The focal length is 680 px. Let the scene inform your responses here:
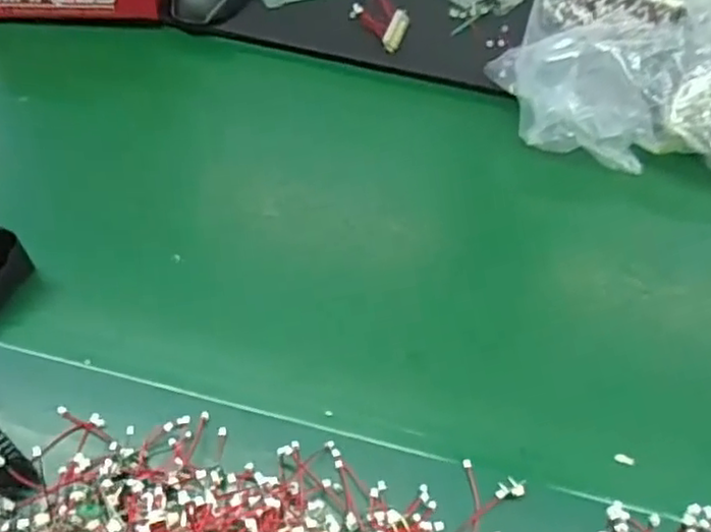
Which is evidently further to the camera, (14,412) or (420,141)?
(420,141)

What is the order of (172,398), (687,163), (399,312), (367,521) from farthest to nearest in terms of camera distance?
(399,312)
(687,163)
(172,398)
(367,521)

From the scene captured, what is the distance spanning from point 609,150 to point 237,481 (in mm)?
440

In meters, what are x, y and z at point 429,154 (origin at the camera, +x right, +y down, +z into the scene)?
(0.075, -0.113, 0.706)

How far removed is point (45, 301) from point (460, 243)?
41.8cm

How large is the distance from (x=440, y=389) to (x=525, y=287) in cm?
15.1

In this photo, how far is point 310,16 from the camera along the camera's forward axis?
2.431 feet

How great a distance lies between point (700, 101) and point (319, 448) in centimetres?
45.2

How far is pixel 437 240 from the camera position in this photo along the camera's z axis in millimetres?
738

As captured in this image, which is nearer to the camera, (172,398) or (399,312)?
(172,398)

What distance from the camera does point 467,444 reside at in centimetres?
79.0

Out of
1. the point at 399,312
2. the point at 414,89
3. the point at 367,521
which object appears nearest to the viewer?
the point at 367,521

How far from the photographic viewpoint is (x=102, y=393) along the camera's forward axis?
0.446 meters

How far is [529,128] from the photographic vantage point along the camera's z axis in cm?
61.6

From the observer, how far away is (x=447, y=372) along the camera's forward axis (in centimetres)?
77.4

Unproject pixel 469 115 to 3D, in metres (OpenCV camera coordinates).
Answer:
(0.109, -0.144, 0.672)

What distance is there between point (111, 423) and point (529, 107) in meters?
0.435

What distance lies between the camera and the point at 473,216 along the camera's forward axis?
0.717 m

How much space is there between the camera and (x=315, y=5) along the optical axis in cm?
74.8

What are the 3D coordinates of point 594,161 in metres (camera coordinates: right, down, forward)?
(0.215, -0.093, 0.626)

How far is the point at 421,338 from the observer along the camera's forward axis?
765 millimetres

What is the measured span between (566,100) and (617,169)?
3.23 inches

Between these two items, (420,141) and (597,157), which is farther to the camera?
(420,141)
